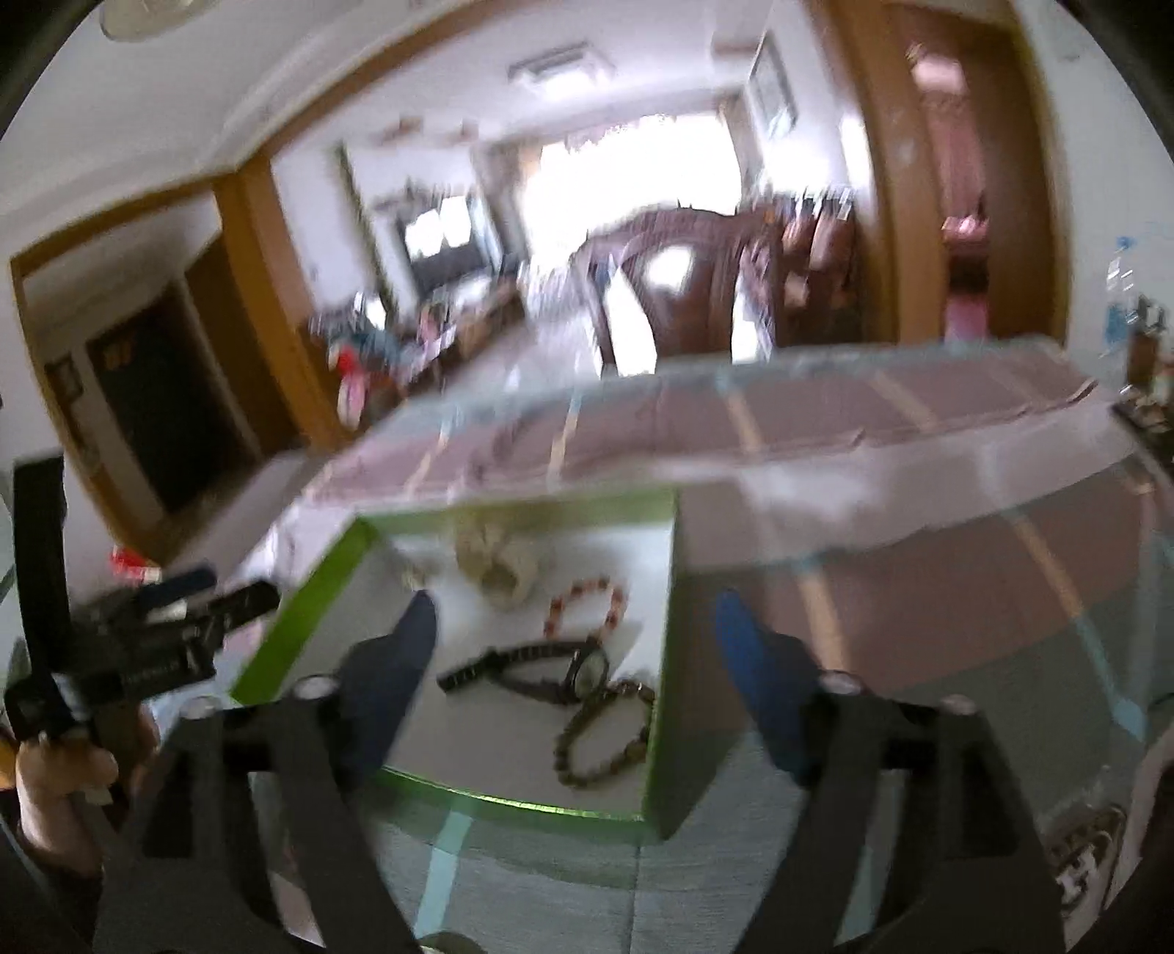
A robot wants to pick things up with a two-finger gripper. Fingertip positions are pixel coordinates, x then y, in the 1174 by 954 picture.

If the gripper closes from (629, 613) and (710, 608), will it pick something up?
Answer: No

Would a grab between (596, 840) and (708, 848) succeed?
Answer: No

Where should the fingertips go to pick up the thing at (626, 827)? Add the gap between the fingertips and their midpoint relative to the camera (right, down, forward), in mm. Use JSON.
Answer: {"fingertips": [[567, 773], [632, 883]], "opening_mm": 61, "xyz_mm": [7, 144, 145]}

